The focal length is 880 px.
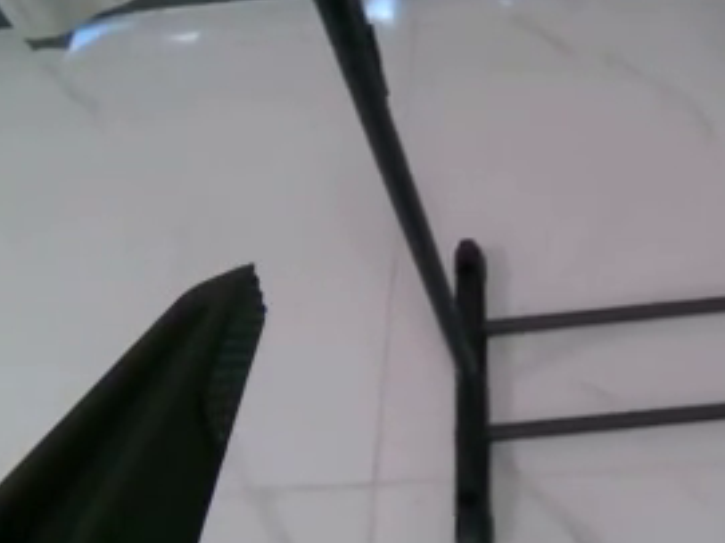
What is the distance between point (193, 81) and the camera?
147.0cm

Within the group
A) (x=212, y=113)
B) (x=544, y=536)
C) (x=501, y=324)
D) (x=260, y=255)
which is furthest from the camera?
(x=212, y=113)

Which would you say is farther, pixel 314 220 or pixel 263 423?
pixel 314 220

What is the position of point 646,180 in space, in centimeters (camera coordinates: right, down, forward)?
(38.2, -12.3, 112.8)

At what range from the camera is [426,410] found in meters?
1.01

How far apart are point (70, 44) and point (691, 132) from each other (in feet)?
3.46

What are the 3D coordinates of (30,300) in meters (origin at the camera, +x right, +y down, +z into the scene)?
(-0.437, 0.042, 1.270)

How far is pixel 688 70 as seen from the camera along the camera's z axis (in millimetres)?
1225

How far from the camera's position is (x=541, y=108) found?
1.25 m

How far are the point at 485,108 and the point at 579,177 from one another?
0.20 m

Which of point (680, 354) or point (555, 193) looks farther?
point (555, 193)

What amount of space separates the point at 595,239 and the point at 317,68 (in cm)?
55.7

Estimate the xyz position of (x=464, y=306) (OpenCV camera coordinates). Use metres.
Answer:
(0.127, 0.043, 1.050)

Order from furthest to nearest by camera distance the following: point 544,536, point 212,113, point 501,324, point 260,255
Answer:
point 212,113 > point 260,255 > point 501,324 > point 544,536

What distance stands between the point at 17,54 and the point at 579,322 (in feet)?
3.64

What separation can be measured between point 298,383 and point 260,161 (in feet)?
1.29

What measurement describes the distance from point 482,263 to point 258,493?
386mm

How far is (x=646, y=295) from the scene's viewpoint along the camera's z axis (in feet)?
3.35

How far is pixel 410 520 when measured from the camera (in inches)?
36.71

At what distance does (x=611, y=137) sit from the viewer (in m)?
1.19

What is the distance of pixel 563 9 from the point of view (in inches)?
53.91

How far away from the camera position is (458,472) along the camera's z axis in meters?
0.92

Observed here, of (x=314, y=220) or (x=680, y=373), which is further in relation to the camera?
(x=314, y=220)
